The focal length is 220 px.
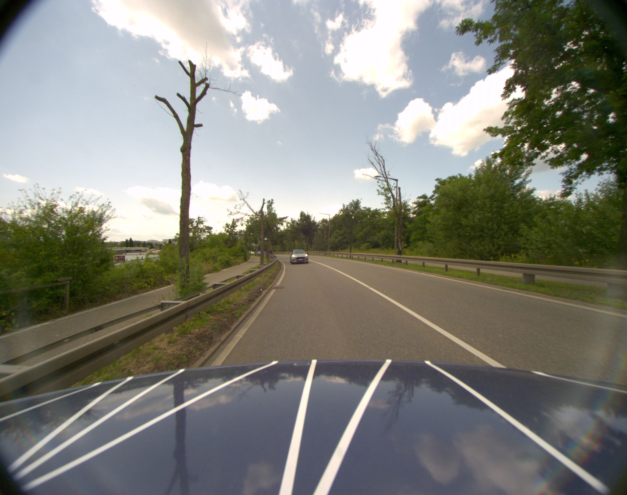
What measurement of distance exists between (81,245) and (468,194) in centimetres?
2110

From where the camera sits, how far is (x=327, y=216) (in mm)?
47690

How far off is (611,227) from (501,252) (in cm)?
511

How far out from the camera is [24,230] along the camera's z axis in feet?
15.5

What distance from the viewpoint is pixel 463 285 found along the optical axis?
32.3 ft

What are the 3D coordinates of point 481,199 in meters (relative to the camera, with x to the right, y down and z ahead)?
(11.47, -3.47, 15.17)

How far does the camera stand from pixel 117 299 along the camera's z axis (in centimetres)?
673

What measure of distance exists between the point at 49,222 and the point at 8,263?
1.15 metres

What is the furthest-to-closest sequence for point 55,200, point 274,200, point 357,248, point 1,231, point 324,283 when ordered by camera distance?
1. point 357,248
2. point 274,200
3. point 324,283
4. point 55,200
5. point 1,231

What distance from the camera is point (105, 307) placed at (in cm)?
605

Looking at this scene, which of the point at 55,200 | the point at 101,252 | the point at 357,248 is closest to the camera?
the point at 55,200

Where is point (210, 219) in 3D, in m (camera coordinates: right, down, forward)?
(-2.88, -0.85, 6.07)

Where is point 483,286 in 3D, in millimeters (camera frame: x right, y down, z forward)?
(7555, 1625, 9856)

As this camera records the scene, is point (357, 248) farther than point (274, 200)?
Yes

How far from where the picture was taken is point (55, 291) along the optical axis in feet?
15.8

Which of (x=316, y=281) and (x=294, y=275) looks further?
(x=294, y=275)

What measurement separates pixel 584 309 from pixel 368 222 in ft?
153

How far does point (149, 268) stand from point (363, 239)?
153 feet

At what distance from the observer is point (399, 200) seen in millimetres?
21515

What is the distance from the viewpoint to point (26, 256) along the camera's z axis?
16.0ft

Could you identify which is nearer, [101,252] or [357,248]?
[101,252]

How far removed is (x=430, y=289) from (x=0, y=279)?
41.3ft

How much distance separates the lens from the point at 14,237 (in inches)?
185
